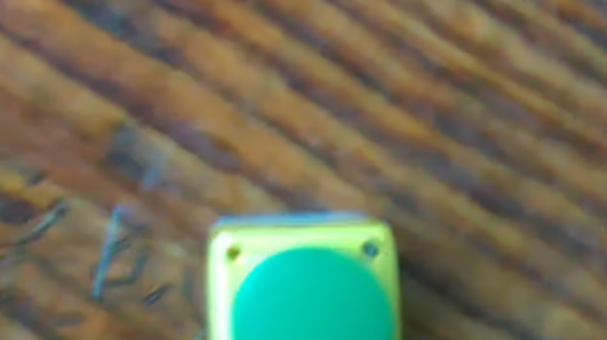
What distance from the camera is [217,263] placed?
0.409 metres

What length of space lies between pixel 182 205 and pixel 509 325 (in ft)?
0.520

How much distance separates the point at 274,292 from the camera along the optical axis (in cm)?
38.7

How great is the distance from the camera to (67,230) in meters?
0.459

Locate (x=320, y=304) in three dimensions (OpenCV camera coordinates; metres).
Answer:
(0.006, 0.050, 0.389)

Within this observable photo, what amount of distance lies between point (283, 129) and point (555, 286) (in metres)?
0.143

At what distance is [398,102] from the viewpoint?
0.468m

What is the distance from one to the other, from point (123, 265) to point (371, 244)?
121 millimetres

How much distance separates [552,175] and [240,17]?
0.518ft

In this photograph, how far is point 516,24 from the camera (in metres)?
0.469

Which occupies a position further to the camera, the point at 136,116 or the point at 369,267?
the point at 136,116

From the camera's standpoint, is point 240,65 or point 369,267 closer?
point 369,267

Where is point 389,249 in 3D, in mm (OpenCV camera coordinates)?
(34, 31, 410)

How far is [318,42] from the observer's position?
1.517 ft

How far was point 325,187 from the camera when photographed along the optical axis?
1.536ft

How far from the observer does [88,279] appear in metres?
0.462

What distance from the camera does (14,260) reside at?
45.8 cm

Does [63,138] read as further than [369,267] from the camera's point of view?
Yes

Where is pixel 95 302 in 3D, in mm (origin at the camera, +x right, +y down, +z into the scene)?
(-94, 59, 463)

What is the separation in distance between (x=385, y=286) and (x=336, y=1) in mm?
134

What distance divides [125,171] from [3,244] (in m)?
0.063
